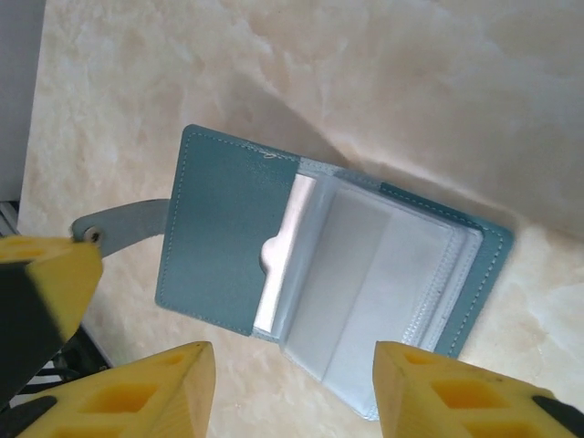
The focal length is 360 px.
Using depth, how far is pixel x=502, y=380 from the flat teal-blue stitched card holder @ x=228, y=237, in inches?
5.4
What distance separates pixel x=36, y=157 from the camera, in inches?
15.3
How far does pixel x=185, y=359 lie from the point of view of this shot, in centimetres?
7.9
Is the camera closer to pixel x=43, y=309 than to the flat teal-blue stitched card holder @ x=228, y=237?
yes
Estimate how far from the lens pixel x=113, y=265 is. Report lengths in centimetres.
31.3
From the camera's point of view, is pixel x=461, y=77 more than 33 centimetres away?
no
